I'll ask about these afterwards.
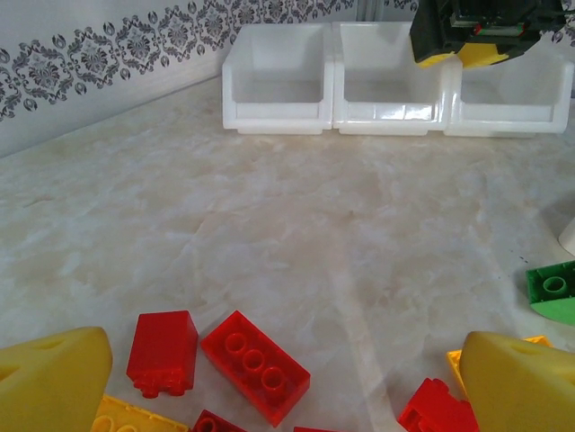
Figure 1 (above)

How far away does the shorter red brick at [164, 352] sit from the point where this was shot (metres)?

0.206

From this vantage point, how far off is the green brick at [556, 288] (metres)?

0.246

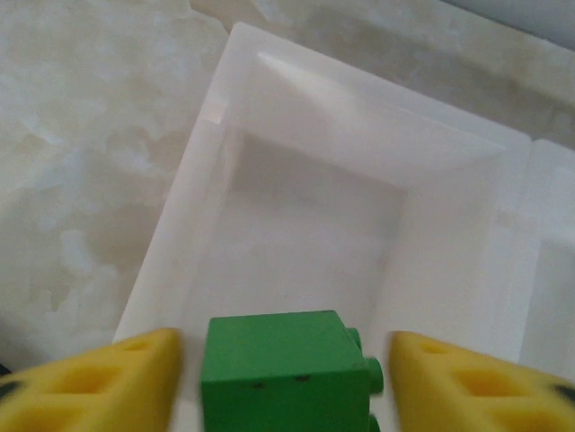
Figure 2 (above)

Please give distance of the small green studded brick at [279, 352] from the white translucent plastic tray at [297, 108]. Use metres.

0.102

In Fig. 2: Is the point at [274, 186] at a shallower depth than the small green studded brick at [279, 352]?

no

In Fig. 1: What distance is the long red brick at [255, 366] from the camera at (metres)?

0.212

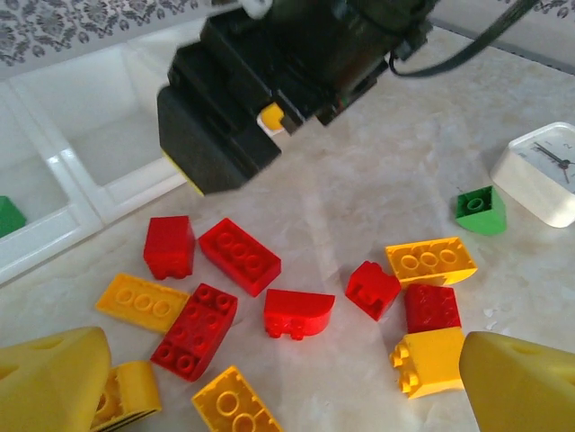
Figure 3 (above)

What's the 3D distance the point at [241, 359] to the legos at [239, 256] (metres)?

0.078

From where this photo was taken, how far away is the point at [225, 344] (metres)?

0.253

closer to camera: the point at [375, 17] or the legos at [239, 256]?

point at [375, 17]

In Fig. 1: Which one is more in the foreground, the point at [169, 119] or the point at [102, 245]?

point at [102, 245]

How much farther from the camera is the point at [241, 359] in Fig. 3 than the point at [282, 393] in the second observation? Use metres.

0.171

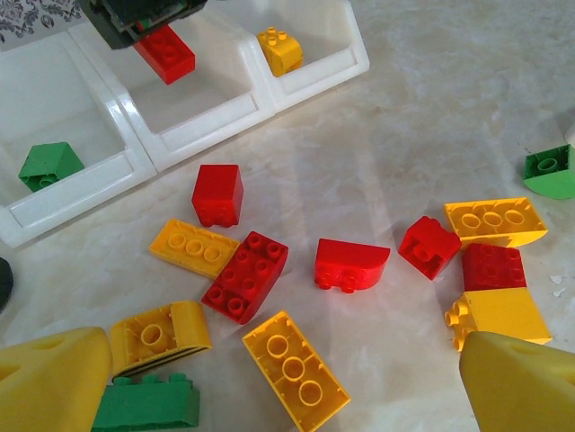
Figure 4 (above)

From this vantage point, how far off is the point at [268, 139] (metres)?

0.350

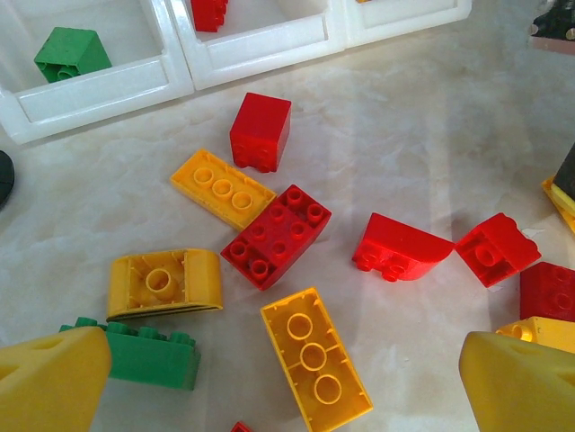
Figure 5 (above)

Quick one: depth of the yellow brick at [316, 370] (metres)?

0.171

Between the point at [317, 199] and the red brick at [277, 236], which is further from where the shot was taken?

point at [317, 199]

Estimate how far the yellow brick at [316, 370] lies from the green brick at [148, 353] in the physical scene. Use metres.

0.080

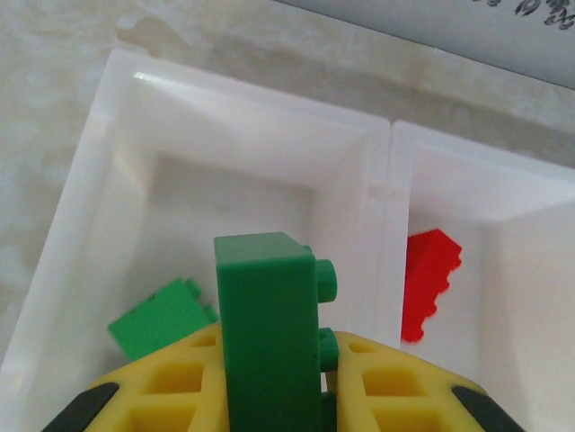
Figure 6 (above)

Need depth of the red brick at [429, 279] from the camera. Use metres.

0.191

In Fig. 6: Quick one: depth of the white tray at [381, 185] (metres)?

0.149

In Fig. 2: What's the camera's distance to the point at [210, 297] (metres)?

0.187

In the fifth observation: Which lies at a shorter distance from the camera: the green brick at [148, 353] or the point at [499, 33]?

green brick at [148, 353]

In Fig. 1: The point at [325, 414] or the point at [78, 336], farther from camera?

point at [325, 414]

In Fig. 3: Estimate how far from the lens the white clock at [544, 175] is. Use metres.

0.306

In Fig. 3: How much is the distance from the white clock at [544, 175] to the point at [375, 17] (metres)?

0.260

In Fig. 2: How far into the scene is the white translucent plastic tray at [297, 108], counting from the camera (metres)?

0.150

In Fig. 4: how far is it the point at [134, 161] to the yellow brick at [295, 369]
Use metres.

0.200

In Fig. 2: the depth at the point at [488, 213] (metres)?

0.129

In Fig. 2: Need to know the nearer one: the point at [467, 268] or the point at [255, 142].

point at [467, 268]

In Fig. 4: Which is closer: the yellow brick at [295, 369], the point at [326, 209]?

yellow brick at [295, 369]

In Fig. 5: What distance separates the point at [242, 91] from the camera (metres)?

0.284

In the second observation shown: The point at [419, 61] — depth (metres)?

0.221

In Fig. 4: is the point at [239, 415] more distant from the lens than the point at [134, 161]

no

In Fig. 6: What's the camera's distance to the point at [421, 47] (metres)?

0.272

